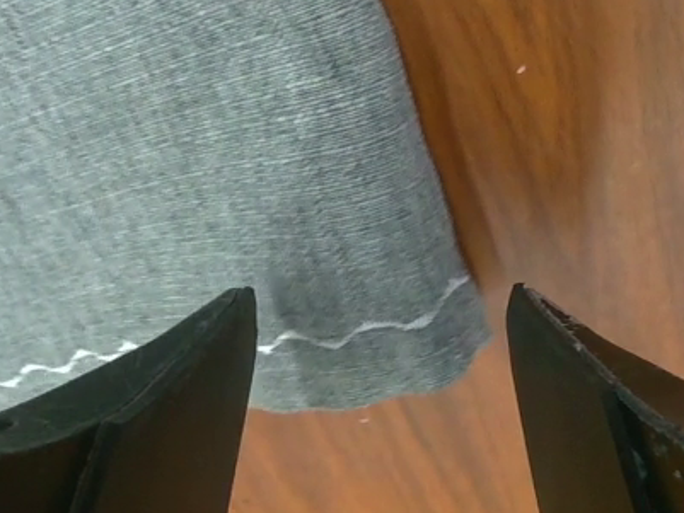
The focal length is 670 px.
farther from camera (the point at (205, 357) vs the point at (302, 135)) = point at (302, 135)
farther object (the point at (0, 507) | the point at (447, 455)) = point at (447, 455)
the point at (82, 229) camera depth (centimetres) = 19.4
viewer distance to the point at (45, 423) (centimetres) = 7.7
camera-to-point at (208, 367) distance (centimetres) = 10.8
